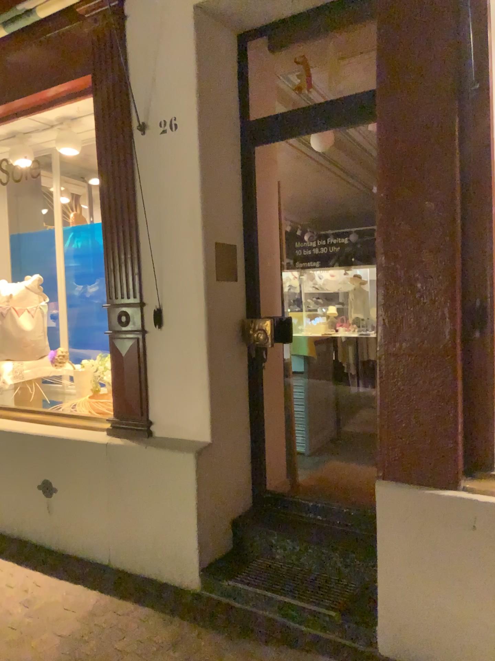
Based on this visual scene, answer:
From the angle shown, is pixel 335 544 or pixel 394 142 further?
pixel 335 544

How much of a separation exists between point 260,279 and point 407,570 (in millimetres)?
1691

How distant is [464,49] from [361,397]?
3343mm

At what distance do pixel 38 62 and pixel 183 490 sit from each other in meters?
2.69

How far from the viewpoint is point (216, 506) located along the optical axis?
9.50 ft

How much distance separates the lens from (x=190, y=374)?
289 centimetres

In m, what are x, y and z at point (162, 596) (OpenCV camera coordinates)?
(-0.41, 1.32, 2.67)

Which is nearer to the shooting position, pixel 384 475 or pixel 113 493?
pixel 384 475

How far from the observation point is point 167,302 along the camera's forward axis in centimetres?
292

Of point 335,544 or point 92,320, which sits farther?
point 92,320

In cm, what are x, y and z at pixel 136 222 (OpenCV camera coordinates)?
(-60, -55, 302)

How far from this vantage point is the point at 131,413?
310 cm

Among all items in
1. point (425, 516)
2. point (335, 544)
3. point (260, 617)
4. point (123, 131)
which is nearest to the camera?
point (425, 516)

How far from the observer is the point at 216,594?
2619 millimetres

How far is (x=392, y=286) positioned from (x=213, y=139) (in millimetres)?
1311

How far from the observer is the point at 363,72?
11.9 feet

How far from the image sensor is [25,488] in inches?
136

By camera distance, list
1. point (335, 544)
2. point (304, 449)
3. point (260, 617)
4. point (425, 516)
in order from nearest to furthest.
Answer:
1. point (425, 516)
2. point (260, 617)
3. point (335, 544)
4. point (304, 449)

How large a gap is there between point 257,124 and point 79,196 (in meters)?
2.15

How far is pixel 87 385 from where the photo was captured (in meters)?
3.83

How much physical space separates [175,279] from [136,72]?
3.71ft

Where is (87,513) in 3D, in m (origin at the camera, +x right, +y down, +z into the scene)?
(-0.91, 1.09, 3.15)

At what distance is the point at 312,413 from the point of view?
4730mm
